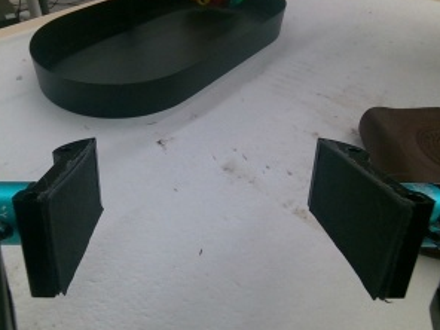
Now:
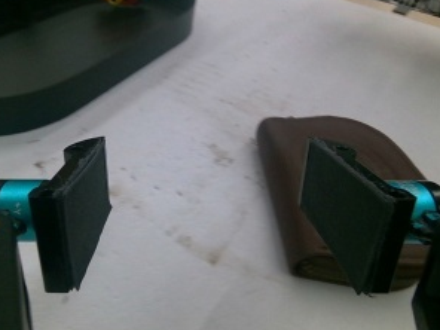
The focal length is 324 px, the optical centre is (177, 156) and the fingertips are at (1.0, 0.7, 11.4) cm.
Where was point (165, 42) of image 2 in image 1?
[256, 43]
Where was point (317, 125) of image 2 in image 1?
[426, 115]
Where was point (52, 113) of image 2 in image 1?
[166, 100]
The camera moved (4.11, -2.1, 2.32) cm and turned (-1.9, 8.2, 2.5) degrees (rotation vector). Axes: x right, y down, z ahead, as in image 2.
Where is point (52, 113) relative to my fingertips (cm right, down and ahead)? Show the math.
Same point in image 1: (166, 100)
Lens distortion: small
With the camera's turn undone = (166, 100) rotated by (1.9, -8.2, -2.5) degrees = (116, 89)
Shift in x = 116 - 52 = 64 px
Pixels from centre = 116 - 177 = -61 px
Depth = (focal length * move right - pixels from centre * move ahead) / shift = (324 * 4.11 - (-61) * 2.32) / 64 = (1331.64 - (-141.52)) / 64 = 1473.16 / 64 = 23.0 cm
Right of the camera = (x - centre x) * depth / focal length = (52 - 177) * 23.0 / 324 = -8.9 cm
Down from the camera = (y - centre y) * depth / focal length = (113 - 156) * 23.0 / 324 = -3.1 cm
From the fingertips = (right, down, depth) - fingertips = (-8.9, -3.1, 23.0) - (1.0, 0.7, 11.4) = (-9.9, -3.8, 11.6) cm
Between the fingers? no
